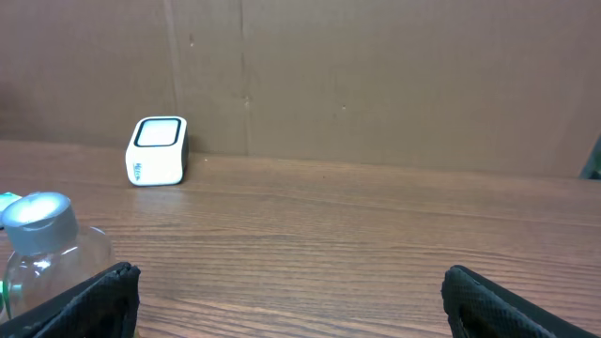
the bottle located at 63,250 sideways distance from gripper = left: 13.9cm
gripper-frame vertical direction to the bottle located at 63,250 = down
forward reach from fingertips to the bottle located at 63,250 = 6.9cm
